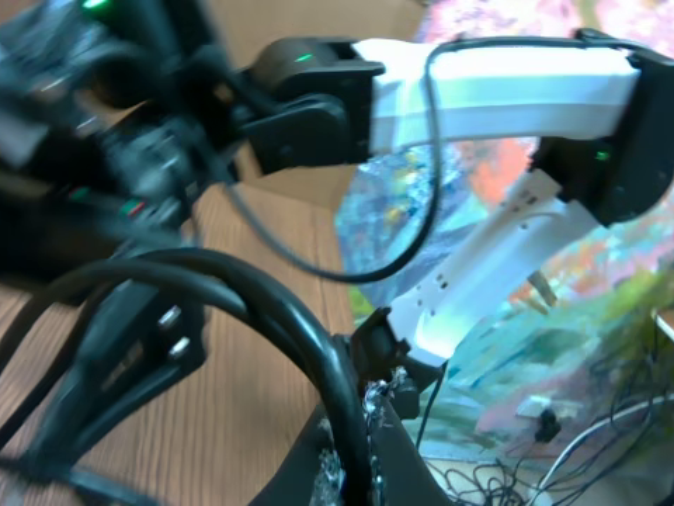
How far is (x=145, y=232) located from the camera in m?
0.178

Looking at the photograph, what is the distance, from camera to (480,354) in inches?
52.34

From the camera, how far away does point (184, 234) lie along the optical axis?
0.196 m

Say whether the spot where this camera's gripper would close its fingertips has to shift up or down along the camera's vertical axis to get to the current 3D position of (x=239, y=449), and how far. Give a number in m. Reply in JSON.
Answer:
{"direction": "down", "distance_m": 0.166}

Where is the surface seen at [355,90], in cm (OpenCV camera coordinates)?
(1.1, -8.9, 25.1)

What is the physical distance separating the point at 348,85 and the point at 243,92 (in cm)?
5.6

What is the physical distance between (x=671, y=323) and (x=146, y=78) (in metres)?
1.432

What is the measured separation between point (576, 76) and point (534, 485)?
1589mm

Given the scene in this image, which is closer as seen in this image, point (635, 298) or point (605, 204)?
point (605, 204)

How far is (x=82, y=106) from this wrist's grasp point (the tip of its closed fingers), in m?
0.150

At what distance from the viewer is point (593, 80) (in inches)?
11.47

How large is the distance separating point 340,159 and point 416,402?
25.6 centimetres

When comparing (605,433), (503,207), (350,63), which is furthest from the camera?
(605,433)

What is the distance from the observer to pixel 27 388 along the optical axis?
444 mm

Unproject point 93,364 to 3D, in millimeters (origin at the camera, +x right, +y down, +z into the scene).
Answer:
(-79, 36, 152)

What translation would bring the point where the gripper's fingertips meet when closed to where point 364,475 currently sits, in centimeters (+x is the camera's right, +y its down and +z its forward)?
(0.0, 0.1, -2.4)

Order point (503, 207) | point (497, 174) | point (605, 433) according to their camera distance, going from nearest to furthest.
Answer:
1. point (503, 207)
2. point (497, 174)
3. point (605, 433)

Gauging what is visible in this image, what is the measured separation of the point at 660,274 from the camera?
118.9 centimetres

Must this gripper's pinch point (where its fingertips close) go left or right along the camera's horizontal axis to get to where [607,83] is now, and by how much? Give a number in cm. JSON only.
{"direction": "right", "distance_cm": 17.6}

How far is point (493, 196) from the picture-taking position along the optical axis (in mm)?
1023

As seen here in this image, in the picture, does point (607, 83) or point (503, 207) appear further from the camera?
point (503, 207)

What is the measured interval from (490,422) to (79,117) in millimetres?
1620

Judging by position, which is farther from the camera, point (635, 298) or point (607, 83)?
point (635, 298)

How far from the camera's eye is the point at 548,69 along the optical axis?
0.931 ft

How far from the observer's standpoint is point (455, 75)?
0.271 m

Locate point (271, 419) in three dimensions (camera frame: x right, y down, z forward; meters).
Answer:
(-0.072, 0.186, 0.513)

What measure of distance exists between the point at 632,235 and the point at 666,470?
0.651 metres
